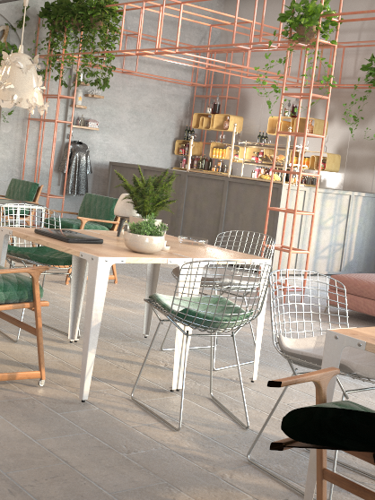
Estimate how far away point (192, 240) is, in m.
5.588
